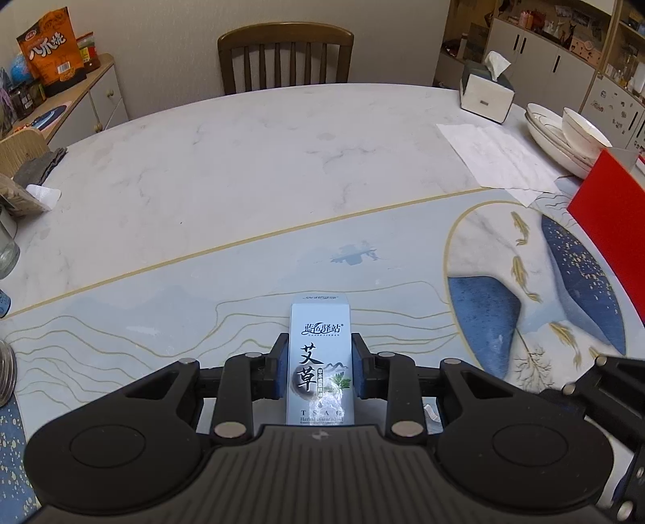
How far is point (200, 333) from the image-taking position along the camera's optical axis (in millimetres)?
189

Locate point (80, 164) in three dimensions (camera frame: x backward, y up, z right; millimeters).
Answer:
(-304, 146, -334)

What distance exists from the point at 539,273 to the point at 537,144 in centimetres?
34.3

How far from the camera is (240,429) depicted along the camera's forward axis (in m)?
0.060

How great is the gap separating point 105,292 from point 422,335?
0.245 metres

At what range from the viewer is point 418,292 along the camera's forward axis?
217 millimetres

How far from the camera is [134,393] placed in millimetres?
70

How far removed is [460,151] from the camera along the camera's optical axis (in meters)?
0.341

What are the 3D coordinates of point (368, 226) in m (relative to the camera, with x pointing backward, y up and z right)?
(-0.252, 0.035, 0.041)

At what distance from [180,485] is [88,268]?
25.2 centimetres

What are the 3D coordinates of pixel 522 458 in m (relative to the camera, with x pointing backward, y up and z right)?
(-0.041, -0.038, 0.040)

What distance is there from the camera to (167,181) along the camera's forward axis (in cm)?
27.9

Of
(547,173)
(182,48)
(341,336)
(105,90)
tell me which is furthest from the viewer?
(182,48)

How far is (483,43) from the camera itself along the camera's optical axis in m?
1.770

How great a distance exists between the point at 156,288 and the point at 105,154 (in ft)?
0.863

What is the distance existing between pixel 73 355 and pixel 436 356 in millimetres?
267

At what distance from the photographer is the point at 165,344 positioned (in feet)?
0.595

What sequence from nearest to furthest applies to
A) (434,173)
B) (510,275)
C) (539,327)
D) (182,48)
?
(539,327)
(510,275)
(434,173)
(182,48)

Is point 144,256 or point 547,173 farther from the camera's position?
point 547,173

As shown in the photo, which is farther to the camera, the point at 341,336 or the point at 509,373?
the point at 509,373

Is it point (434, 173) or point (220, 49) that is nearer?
point (434, 173)

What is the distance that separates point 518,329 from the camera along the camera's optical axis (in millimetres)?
200

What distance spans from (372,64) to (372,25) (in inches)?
7.09
